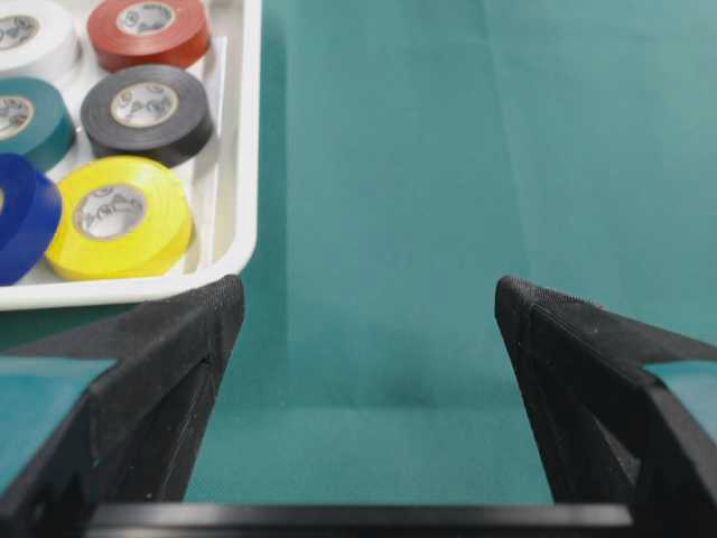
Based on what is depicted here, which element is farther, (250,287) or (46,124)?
(46,124)

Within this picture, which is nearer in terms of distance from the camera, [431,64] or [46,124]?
[46,124]

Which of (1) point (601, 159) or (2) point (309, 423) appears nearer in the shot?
(2) point (309, 423)

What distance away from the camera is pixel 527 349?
142mm

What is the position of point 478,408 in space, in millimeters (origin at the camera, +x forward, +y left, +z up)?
(315, -58, -64)

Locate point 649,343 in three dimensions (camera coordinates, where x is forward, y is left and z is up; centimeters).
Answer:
(10.9, -4.6, -1.2)

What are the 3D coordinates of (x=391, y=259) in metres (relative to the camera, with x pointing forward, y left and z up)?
(0.364, -0.023, 0.002)

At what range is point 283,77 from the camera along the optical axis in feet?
1.472

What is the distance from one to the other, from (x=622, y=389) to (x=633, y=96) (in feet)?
1.258

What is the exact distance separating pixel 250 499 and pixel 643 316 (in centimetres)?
20.1

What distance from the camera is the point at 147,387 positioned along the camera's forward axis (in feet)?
0.379

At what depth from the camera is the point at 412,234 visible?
373mm

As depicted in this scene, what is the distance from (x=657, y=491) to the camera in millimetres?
88

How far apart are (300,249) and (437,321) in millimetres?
80

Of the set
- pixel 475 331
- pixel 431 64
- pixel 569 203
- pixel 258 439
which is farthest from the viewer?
pixel 431 64

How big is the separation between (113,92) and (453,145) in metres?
0.198

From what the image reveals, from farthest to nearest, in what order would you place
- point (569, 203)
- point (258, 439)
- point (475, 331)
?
point (569, 203), point (475, 331), point (258, 439)

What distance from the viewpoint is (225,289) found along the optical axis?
0.504ft

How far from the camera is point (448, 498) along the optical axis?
0.957ft

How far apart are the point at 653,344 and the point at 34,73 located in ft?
1.365

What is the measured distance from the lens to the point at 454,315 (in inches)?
13.52

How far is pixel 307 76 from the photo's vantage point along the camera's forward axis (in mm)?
448

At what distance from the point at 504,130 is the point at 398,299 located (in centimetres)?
13.6
